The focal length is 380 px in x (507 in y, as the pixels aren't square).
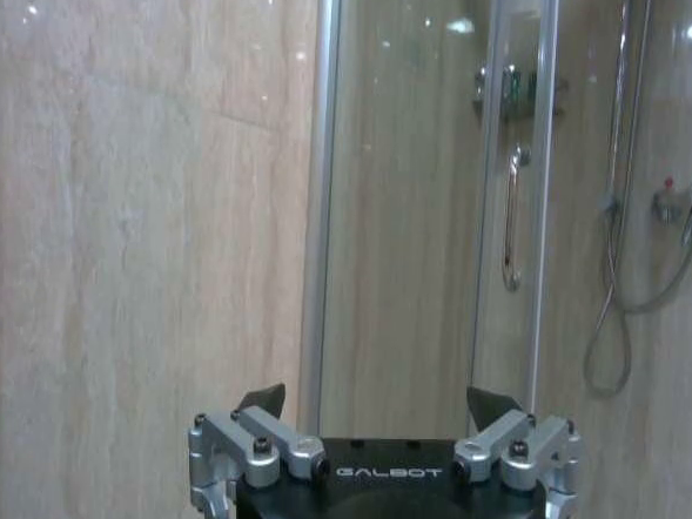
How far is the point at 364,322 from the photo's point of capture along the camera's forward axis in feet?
2.395

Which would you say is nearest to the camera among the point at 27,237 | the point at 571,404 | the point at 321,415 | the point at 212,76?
the point at 27,237

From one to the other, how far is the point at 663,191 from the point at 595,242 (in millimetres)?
194

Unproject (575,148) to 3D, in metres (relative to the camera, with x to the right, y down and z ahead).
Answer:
(0.737, -0.267, 1.213)

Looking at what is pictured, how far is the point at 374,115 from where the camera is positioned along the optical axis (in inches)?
28.76

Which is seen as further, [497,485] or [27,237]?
[27,237]

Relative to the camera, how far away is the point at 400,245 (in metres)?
0.676

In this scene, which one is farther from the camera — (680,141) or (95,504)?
(680,141)

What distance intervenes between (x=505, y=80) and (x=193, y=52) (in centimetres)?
49.9

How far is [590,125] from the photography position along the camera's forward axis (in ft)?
3.895

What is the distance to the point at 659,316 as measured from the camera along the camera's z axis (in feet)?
3.418

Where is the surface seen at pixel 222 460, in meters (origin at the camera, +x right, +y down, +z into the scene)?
(-0.052, 0.064, 0.162)

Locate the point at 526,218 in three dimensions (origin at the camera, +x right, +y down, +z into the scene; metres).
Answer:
(0.261, -0.044, 0.546)

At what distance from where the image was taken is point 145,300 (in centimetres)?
61.6

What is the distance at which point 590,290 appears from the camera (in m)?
1.160

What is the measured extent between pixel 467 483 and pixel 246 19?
72.7 cm

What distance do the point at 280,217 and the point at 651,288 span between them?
1.047 m

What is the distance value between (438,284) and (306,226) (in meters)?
0.313

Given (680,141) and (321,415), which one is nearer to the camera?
(321,415)

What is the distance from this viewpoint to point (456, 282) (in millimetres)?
594

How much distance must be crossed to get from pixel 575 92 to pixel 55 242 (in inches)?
54.53

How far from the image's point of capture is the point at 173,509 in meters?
0.661

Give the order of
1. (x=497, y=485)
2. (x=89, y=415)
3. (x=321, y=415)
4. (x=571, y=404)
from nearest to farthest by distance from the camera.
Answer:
(x=497, y=485)
(x=89, y=415)
(x=321, y=415)
(x=571, y=404)
